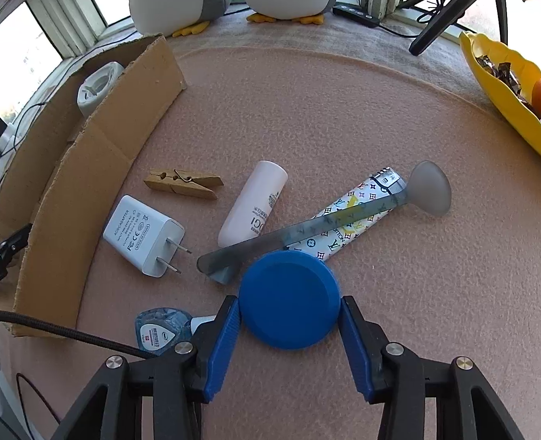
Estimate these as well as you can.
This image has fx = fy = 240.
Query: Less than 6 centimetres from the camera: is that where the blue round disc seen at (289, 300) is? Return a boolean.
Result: False
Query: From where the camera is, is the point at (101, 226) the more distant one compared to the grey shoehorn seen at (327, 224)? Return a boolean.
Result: True
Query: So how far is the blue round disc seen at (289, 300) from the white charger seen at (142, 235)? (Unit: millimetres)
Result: 90 millimetres
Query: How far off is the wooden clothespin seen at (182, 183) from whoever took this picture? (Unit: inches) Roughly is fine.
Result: Maybe 6 inches.
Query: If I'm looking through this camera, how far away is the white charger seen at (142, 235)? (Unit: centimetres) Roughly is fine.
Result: The white charger seen at (142, 235) sits about 13 centimetres away.
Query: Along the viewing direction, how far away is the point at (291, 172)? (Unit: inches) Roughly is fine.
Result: Depth: 6 inches.
